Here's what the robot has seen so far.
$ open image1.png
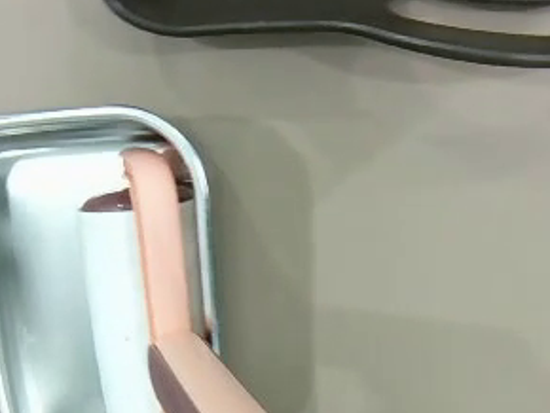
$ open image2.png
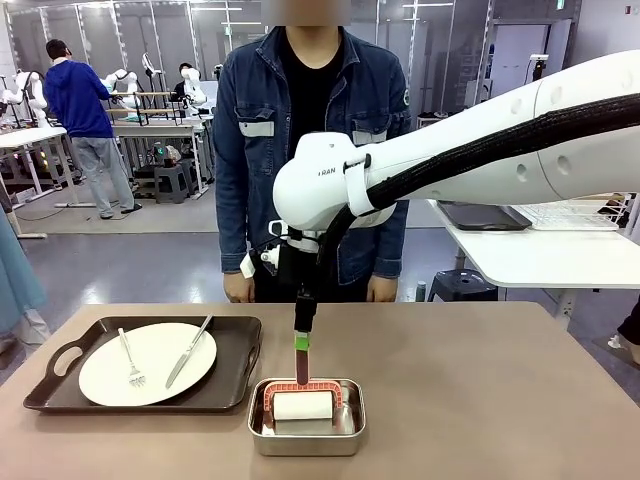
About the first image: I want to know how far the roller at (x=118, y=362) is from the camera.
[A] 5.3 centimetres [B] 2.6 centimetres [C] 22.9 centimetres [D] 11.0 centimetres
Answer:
C
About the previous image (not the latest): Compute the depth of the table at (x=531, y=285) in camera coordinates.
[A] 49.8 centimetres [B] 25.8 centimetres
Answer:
B
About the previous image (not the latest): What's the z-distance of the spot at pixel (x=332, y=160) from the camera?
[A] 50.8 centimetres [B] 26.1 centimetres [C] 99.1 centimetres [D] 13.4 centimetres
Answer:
B
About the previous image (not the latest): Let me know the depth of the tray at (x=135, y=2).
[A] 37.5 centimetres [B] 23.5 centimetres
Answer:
B
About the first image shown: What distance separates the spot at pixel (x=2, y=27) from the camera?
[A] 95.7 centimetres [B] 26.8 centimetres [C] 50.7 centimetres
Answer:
B
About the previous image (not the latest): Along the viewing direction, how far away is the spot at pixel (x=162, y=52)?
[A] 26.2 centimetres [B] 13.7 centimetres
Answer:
A
